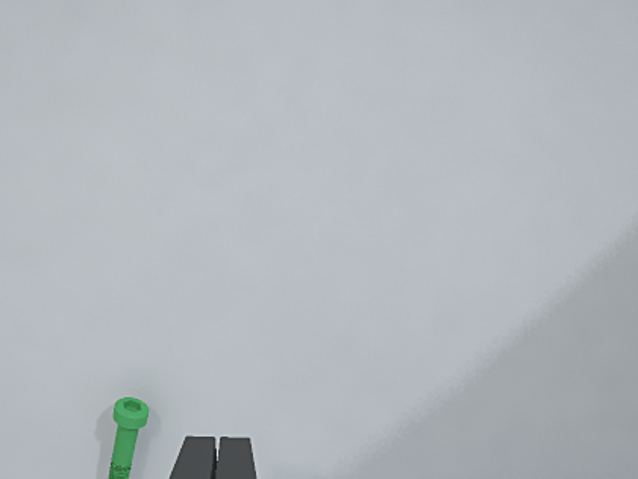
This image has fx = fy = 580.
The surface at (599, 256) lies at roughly 0.128 metres from the camera.
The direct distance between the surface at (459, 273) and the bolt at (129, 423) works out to 0.089 metres.
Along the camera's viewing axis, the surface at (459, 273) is 0.131 metres out.
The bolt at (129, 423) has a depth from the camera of 0.137 metres.
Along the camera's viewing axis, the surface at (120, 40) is 0.124 metres out.
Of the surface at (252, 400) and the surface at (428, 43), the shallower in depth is the surface at (428, 43).
